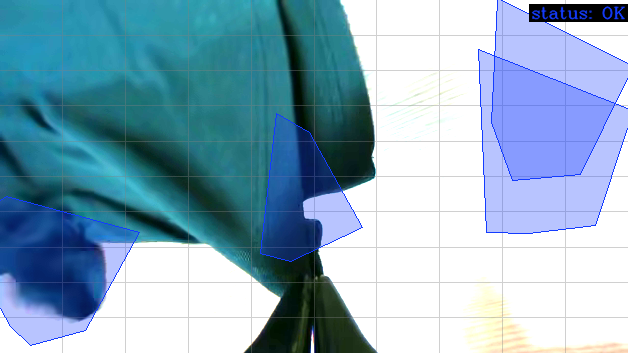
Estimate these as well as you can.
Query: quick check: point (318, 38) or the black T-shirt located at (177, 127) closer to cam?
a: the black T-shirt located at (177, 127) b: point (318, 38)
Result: b
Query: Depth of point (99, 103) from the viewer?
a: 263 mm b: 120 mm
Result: a
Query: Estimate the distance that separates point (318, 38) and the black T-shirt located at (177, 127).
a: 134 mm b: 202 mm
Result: a
